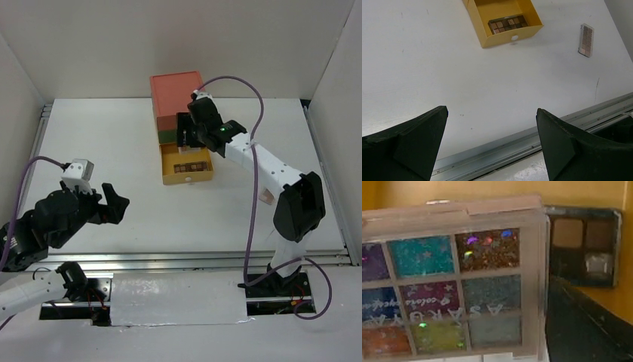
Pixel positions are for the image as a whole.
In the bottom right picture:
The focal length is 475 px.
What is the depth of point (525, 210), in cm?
13.4
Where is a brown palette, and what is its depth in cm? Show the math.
Location: (586, 241)
Edge pixels: (584, 208), (584, 285)
Apparent size = 285 - 208 = 77 px
Real size ≈ 5.1 cm
Depth = focal length · real size / apparent size = 475 · 5.1 / 77 = 31.5 cm
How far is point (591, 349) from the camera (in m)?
0.099
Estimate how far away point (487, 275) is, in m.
0.150
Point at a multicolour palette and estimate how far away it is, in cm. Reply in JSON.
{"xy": [412, 260], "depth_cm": 14.4}
